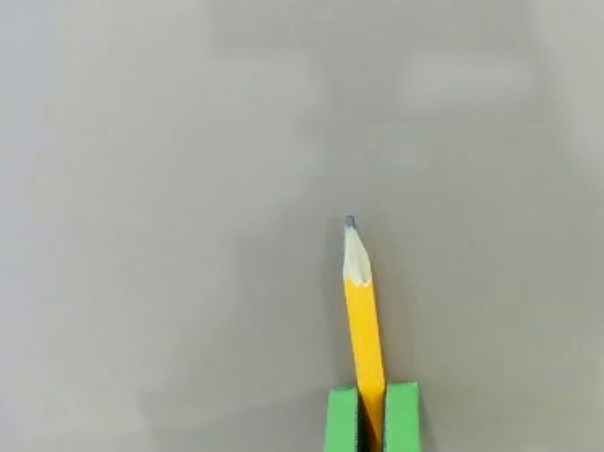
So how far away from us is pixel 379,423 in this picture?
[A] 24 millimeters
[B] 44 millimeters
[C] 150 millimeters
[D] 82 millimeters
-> C
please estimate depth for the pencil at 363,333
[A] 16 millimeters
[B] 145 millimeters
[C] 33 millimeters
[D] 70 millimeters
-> B
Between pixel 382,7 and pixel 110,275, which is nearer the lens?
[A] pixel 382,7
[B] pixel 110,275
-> A
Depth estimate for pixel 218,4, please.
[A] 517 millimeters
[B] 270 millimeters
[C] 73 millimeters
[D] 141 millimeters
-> D
